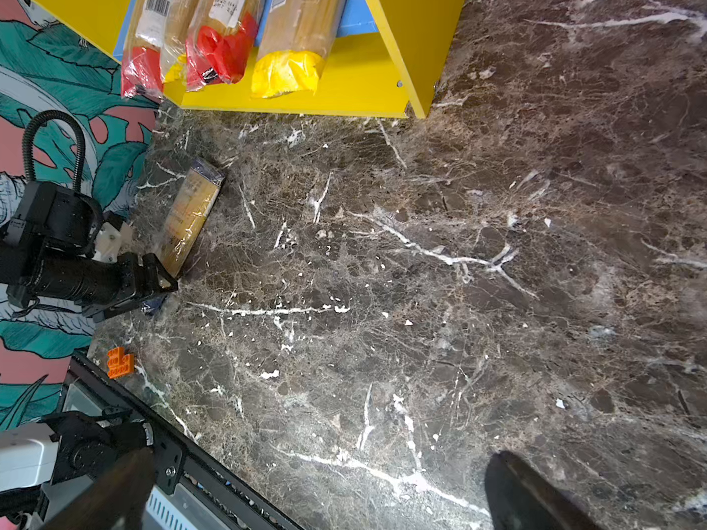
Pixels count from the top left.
Estimate how far from the lens pixel (361,392) is. Give it in inches.
15.4 inches
Pixel (666,421) vs pixel (16,321): is the first one farther from the camera? True or false?
false
Nearer to camera: pixel (657,73), or pixel (703,400)?
pixel (703,400)
